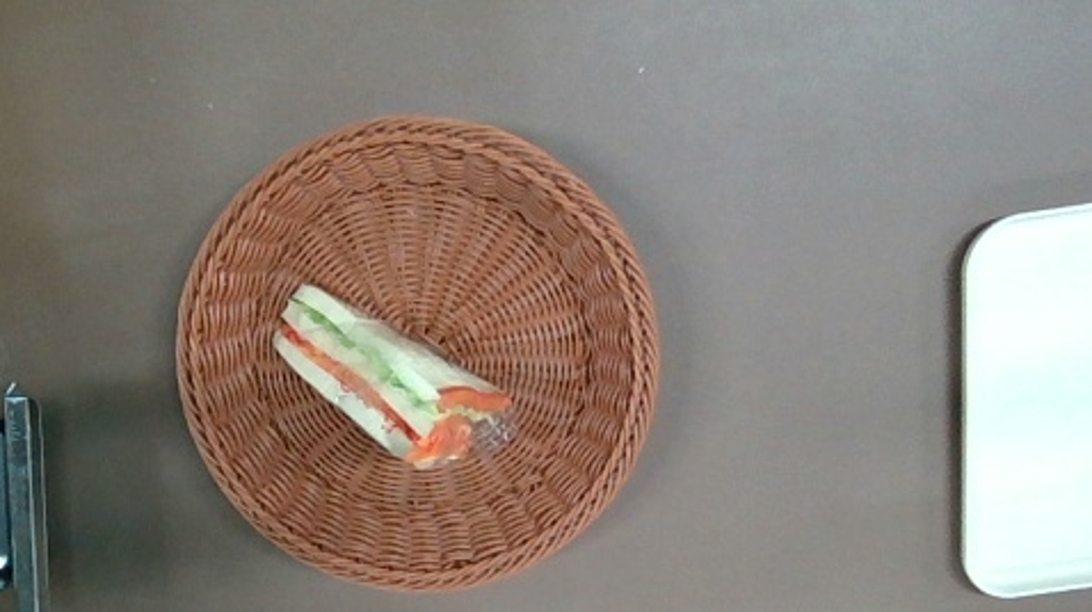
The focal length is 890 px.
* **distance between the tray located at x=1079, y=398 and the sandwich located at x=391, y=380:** 46.1 cm.
